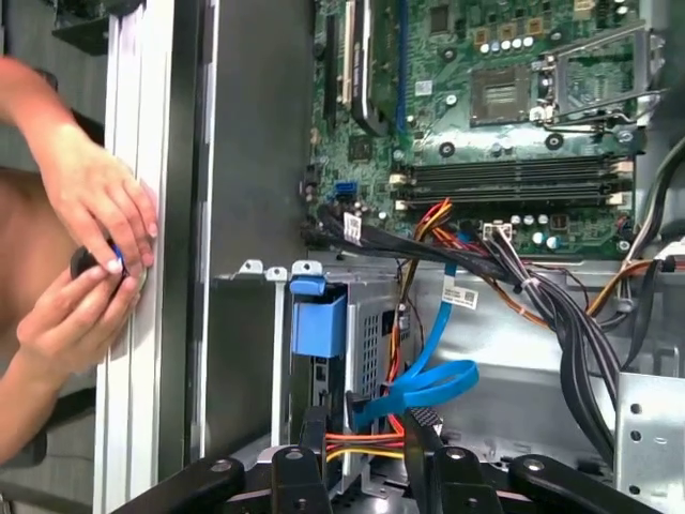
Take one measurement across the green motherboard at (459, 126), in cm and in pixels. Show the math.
Actual size ≈ 24.0 cm
Opposite edges: (313, 124), (633, 130)
Size in the image = √((633 - 313)² + (130 - 124)²) = 320 px
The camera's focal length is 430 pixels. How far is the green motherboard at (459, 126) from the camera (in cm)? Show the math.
Depth = focal length · actual size / size in the image = 430 · 24.0 / 320 = 32.2 cm
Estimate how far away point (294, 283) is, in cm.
21.3
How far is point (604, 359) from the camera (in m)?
0.212
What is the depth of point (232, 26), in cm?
25.2
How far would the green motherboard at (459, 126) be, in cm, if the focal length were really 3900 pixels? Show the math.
Depth = focal length · actual size / size in the image = 3900 · 24.0 / 320 = 292.5 cm
